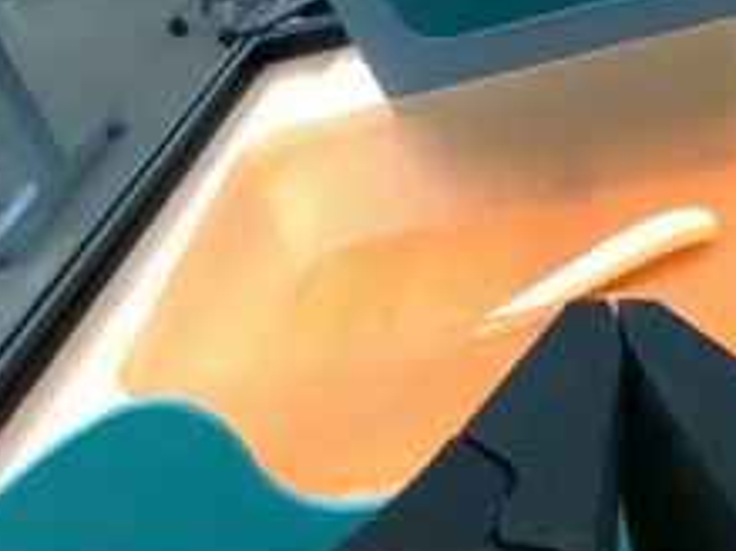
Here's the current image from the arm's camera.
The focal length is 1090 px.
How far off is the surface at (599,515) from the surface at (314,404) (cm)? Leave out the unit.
33.1
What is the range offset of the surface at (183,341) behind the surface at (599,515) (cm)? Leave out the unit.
38.4
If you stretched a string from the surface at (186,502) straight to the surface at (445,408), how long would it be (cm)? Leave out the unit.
11.4
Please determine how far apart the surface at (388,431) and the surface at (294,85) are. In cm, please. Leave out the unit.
43.4
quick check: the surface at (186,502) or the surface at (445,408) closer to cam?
surface at (186,502)
